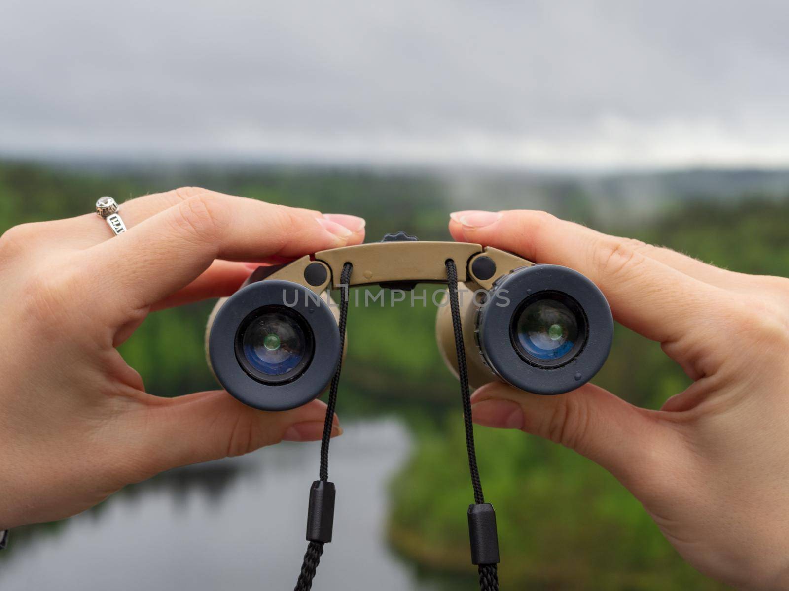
The 3D distance between the spot at (2,423) and the binoculars @ (493,321) comes to 140 mm.
The range from the camera to the braided black cord @ (465,381) is 238 mm.
The camera sees the binoculars @ (493,321) at a depth of 230 mm.
The camera depth at the spot at (54,344) is 238 mm.
Measured from the camera, the spot at (237,217) is 248 mm away.
The distance of the spot at (54,344) from the braided black cord @ (465,381) is about 110 mm.
Going straight from the spot at (547,250) to the spot at (237,217) covers 90 mm.
